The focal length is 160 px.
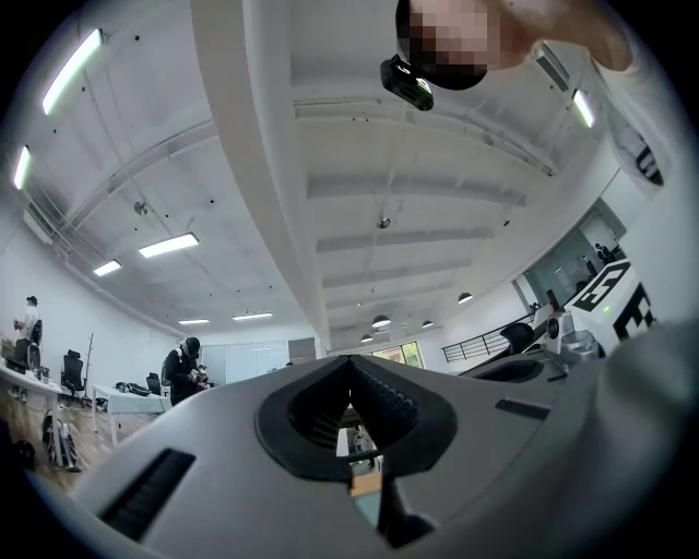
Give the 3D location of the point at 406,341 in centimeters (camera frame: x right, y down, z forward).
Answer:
(319.3, 353.6, 845.0)

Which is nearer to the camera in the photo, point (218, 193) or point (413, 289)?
point (218, 193)

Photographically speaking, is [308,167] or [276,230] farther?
[308,167]

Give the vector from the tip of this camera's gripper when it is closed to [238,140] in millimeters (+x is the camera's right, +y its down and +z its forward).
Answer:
(-544, -722, 462)

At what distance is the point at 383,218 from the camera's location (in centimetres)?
228.4

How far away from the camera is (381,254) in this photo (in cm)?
444.8

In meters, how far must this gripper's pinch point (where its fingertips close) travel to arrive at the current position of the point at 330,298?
5.930

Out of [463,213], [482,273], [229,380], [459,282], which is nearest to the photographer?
[463,213]

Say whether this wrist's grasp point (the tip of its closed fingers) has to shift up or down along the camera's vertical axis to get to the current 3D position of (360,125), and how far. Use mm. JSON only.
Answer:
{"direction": "up", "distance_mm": 2094}

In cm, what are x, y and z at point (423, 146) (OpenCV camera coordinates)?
(118.5, -208.2, 208.7)

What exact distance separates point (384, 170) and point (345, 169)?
2.180 ft

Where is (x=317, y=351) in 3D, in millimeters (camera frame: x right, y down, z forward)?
(-1121, 2636, 5512)

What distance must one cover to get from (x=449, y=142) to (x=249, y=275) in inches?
209.83

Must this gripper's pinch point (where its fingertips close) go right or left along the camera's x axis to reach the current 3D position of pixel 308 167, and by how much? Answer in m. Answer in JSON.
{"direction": "left", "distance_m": 0.615}

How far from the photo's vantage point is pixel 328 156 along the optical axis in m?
2.086

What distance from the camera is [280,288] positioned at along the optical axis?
16.370ft

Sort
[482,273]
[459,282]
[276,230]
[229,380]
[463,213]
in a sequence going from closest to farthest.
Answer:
[276,230]
[463,213]
[229,380]
[482,273]
[459,282]

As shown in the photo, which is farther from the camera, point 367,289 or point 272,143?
point 367,289

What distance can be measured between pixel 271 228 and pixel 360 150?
195.8 cm

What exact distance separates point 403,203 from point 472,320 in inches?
253.76

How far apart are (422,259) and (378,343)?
18.178 feet

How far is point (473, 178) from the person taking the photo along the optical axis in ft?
8.733

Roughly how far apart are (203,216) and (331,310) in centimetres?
517.6

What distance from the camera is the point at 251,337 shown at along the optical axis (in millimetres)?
5307

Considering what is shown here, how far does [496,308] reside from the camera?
5065 millimetres

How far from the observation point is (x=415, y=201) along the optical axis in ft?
10.219

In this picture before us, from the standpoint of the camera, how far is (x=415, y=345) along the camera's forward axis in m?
8.634
